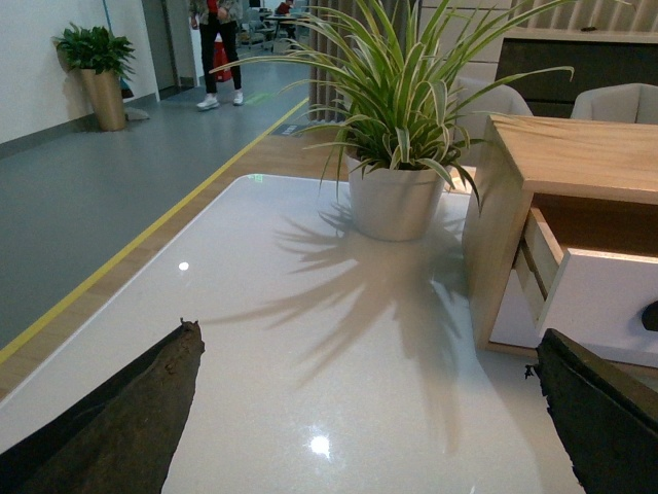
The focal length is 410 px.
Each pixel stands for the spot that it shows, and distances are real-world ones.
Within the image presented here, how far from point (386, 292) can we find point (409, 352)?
115 mm

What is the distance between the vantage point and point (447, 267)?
24.81 inches

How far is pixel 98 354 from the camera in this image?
1.497 ft

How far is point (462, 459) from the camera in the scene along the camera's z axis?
36.1 centimetres

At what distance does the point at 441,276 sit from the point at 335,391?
268 mm

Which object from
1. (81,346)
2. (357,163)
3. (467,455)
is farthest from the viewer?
(357,163)

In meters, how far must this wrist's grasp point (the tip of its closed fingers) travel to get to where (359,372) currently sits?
0.36

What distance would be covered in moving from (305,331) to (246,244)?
0.760ft

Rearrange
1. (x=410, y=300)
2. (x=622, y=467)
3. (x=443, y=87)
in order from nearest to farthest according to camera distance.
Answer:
(x=622, y=467) → (x=443, y=87) → (x=410, y=300)

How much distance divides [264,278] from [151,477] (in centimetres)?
51.5

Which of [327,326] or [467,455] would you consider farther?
[327,326]

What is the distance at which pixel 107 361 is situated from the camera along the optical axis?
17.64 inches

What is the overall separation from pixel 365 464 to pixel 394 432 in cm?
4.3

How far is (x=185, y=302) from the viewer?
1.774ft

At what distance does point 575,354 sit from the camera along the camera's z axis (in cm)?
8.7

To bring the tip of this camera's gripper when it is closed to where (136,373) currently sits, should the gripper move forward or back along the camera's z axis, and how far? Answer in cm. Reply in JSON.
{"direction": "back", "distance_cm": 2.4}

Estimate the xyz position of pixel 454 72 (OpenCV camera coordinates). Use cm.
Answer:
(18.0, -25.6, 58.0)

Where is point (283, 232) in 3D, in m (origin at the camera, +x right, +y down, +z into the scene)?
(-0.078, -0.036, 0.708)

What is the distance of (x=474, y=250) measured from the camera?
0.56 m

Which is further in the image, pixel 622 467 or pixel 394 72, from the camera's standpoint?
pixel 394 72

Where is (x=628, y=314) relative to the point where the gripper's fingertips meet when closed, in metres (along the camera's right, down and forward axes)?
(0.208, 0.023, 0.191)

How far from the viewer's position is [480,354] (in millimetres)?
470

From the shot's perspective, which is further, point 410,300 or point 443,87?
point 410,300

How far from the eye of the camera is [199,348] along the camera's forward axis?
10.2cm

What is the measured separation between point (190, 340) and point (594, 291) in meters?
0.29

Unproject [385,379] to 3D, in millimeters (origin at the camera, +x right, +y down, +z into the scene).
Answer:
(60, 135, 437)

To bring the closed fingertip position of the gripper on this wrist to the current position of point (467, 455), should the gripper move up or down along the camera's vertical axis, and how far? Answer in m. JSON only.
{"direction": "down", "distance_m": 0.160}
